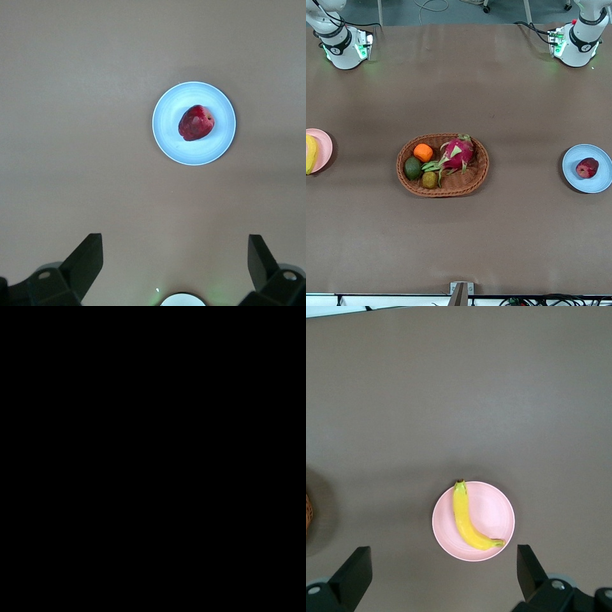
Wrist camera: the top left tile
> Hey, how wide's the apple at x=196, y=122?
82 mm
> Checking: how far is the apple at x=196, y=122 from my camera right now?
535 mm
